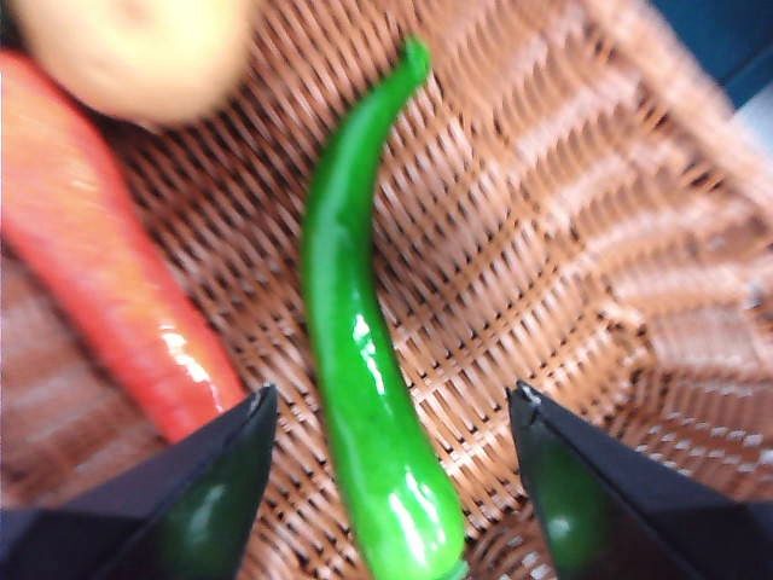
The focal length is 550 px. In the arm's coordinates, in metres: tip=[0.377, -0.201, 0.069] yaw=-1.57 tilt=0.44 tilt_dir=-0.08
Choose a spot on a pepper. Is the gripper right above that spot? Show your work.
Pepper: pixel (361, 352)
Where the gripper would land: (393, 393)
Offset right in the picture ≈ -0.008 m
Offset up in the picture ≈ 0.012 m
Picture right, in the arm's axes = (cos(yaw), sin(yaw)) = (cos(-1.57), sin(-1.57)) = (0.001, -1.000)
Picture up, in the arm's axes = (-sin(yaw), cos(yaw)) = (1.000, 0.001)
Move = offset right * picture right + offset up * picture up = -0.008 * (0.001, -1.000) + 0.012 * (1.000, 0.001) = (0.012, 0.008) m
Goal = tip + move = (0.377, -0.201) + (0.012, 0.008) = (0.389, -0.193) m
Distance to move = sqrt(0.012^2 + 0.008^2) = 0.014 m
Lined up (within 0.02 m)? 0.014 < 0.02, so yes
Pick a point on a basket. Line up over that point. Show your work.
Basket: pixel (569, 206)
Where the gripper would land: (393, 393)
Offset right in the picture ≈ 0.056 m
Offset up in the picture ≈ 0.056 m
Picture right, in the arm's axes = (cos(yaw), sin(yaw)) = (cos(-1.57), sin(-1.57)) = (0.001, -1.000)
Picture up, in the arm's axes = (-sin(yaw), cos(yaw)) = (1.000, 0.001)
Move = offset right * picture right + offset up * picture up = 0.056 * (0.001, -1.000) + 0.056 * (1.000, 0.001) = (0.056, -0.056) m
Goal = tip + move = (0.377, -0.201) + (0.056, -0.056) = (0.433, -0.257) m
Distance to move = sqrt(0.056^2 + (-0.056)^2) = 0.079 m
Already lined up (within 0.02 m)? 0.079 >= 0.02, so no
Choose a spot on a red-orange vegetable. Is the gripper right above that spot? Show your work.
Red-orange vegetable: pixel (108, 266)
Where the gripper would land: (393, 393)
Offset right in the picture ≈ -0.075 m
Offset up in the picture ≈ 0.035 m
Picture right, in the arm's axes = (cos(yaw), sin(yaw)) = (cos(-1.57), sin(-1.57)) = (0.001, -1.000)
Picture up, in the arm's axes = (-sin(yaw), cos(yaw)) = (1.000, 0.001)
Move = offset right * picture right + offset up * picture up = -0.075 * (0.001, -1.000) + 0.035 * (1.000, 0.001) = (0.035, 0.075) m
Goal = tip + move = (0.377, -0.201) + (0.035, 0.075) = (0.412, -0.126) m
Distance to move = sqrt(0.035^2 + 0.075^2) = 0.083 m
Lined up (within 0.02 m)? 0.083 >= 0.02, so no
